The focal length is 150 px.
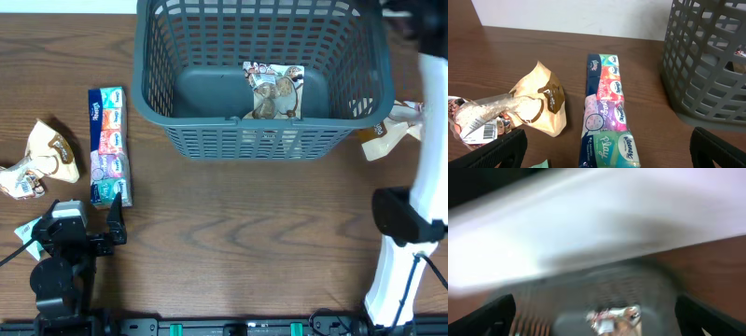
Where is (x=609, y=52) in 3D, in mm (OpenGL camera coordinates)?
(38, 105, -500)

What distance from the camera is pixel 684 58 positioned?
10.34 inches

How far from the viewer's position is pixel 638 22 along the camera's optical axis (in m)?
0.56

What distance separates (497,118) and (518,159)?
0.20m

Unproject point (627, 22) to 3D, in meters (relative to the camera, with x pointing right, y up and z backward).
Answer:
(0.107, 0.231, -0.561)

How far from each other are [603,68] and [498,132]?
215mm

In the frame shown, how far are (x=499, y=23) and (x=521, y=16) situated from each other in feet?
0.38

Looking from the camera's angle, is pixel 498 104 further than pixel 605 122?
Yes

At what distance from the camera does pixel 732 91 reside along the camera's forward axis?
203mm

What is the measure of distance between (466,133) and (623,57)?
0.41 m

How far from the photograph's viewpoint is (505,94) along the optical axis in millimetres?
259

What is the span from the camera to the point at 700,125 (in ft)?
0.92

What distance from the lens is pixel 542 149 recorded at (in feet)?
0.79

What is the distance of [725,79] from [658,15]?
0.41 metres

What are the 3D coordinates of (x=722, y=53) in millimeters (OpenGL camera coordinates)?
(150, 38, -181)

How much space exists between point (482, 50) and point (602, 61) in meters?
0.41

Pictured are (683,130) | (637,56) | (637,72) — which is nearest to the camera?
(683,130)

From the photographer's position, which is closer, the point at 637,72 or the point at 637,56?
the point at 637,72

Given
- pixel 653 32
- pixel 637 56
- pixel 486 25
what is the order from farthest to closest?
pixel 486 25 > pixel 653 32 > pixel 637 56

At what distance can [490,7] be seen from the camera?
1.881 ft

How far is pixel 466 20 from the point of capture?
0.57m

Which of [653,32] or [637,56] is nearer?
[637,56]

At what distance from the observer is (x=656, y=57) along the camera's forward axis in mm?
492
